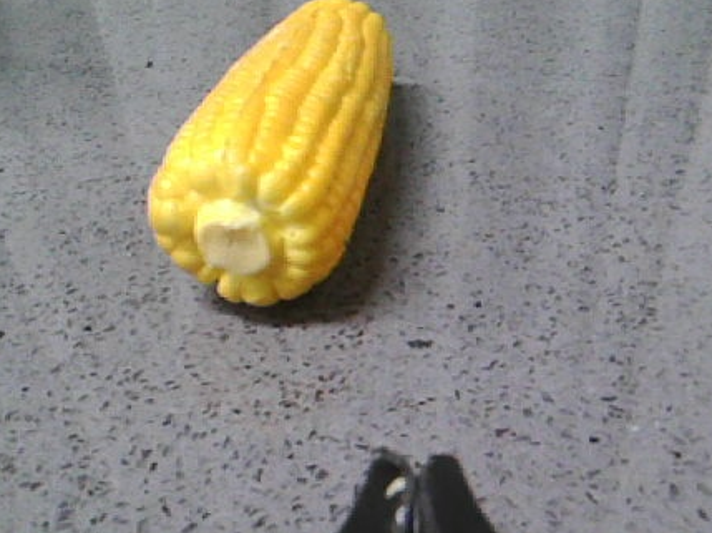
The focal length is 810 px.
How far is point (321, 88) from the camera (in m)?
0.224
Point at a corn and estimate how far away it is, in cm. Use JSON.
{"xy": [256, 191], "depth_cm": 19.1}
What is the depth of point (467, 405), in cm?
19.1
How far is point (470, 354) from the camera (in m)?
0.205
